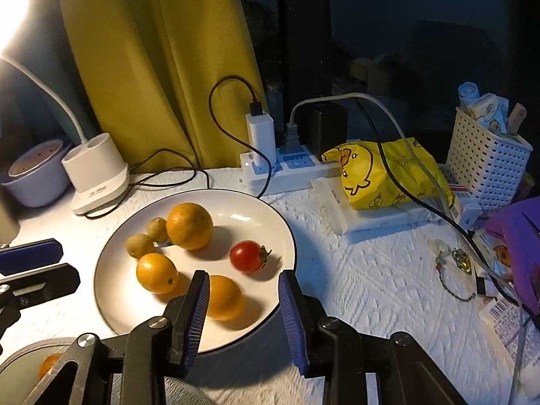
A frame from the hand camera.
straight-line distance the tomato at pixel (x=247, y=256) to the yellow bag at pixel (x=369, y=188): 5.1in
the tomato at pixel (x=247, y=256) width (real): 1.1in
